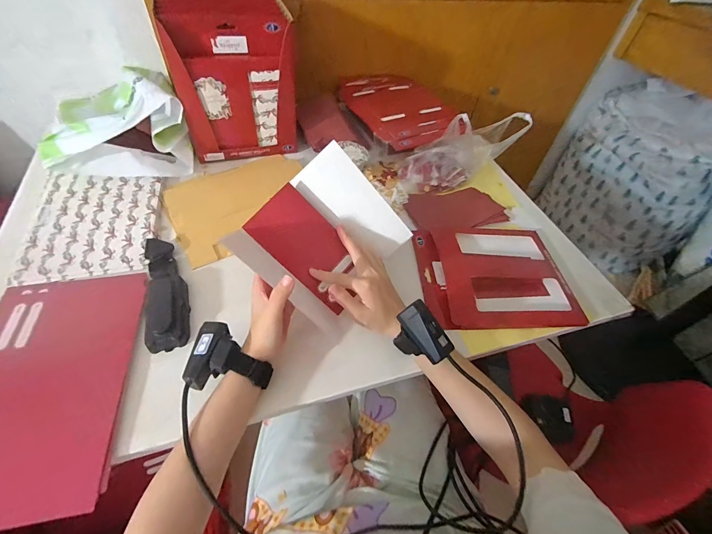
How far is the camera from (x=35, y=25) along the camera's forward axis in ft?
2.07

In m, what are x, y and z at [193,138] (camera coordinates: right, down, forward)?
(-0.308, -0.244, 0.614)

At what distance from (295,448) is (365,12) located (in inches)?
36.75

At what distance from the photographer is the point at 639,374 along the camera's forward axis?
1.07 meters

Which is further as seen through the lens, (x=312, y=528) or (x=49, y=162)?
(x=49, y=162)

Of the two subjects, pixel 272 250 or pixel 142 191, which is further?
pixel 142 191

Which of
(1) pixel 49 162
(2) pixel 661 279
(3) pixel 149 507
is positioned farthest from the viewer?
(2) pixel 661 279

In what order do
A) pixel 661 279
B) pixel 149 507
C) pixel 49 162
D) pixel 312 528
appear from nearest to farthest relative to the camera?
pixel 149 507
pixel 312 528
pixel 49 162
pixel 661 279

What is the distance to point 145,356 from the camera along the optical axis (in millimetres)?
411

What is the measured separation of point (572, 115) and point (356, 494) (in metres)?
1.45

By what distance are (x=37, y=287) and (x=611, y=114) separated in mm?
1626

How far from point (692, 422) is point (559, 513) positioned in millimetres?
374

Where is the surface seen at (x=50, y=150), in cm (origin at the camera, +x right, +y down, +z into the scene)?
(-50.3, -19.1, 53.4)

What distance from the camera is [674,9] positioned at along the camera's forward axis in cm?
94.0

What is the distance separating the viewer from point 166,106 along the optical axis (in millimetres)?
612

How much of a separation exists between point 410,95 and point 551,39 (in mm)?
725

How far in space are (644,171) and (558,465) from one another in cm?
115.1

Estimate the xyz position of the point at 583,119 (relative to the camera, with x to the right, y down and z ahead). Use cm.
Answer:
(85.3, -55.5, 121.6)

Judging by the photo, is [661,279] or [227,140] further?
[661,279]

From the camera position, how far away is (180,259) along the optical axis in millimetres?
502

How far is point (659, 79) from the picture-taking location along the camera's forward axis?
1.11m

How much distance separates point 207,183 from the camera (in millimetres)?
620

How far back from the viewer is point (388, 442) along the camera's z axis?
0.48 metres
